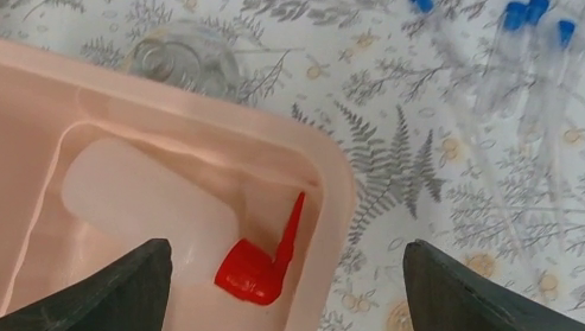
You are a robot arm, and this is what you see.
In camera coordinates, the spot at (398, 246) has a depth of 34.3 centimetres.
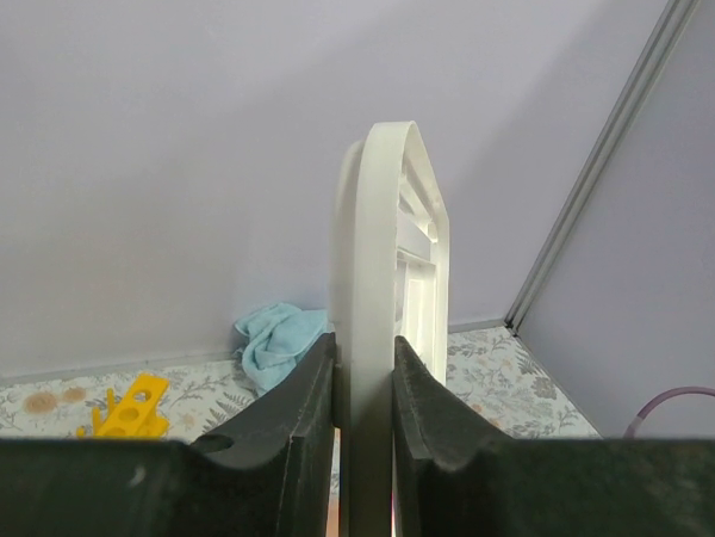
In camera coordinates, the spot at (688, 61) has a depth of 81.2 centimetres.
